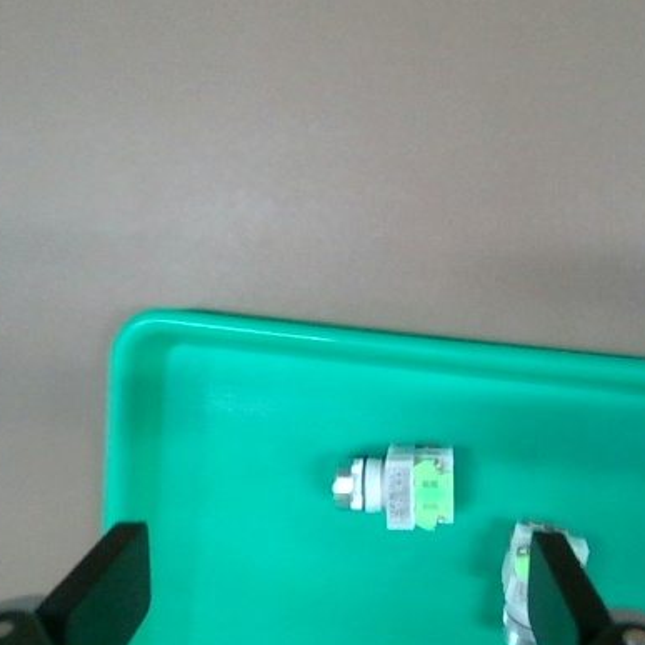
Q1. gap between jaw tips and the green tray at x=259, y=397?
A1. 20.4 centimetres

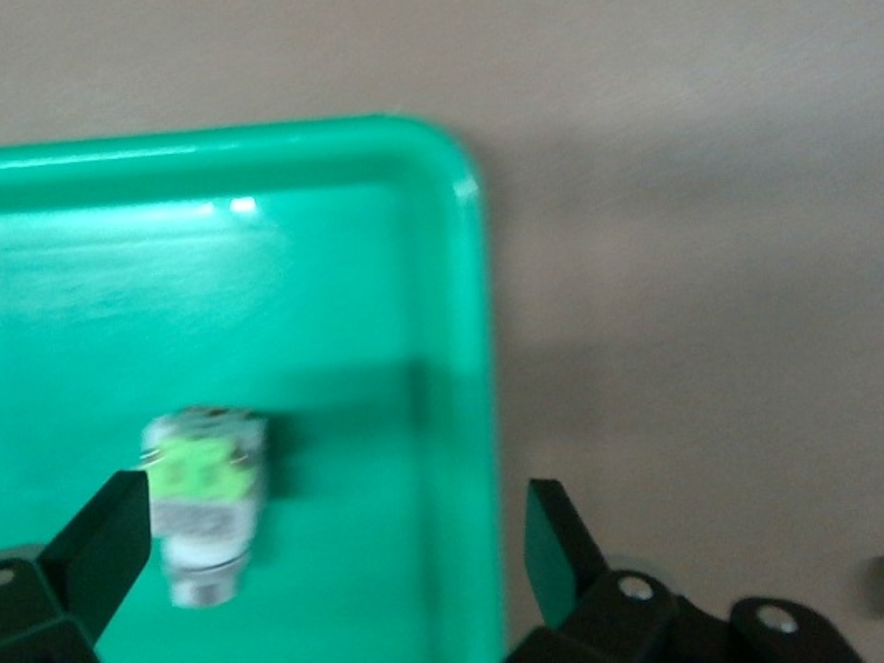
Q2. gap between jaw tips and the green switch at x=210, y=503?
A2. 6.2 centimetres

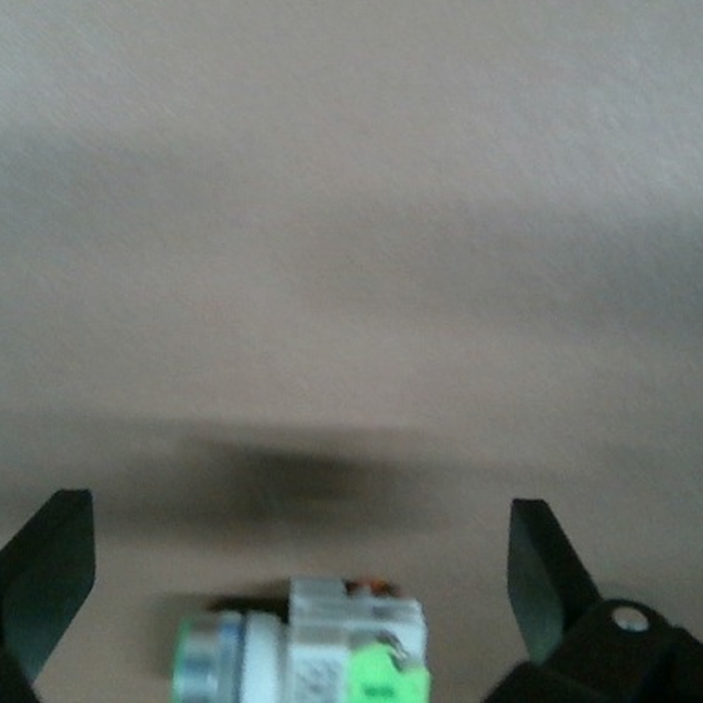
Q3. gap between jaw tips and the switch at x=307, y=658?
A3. 3.1 centimetres

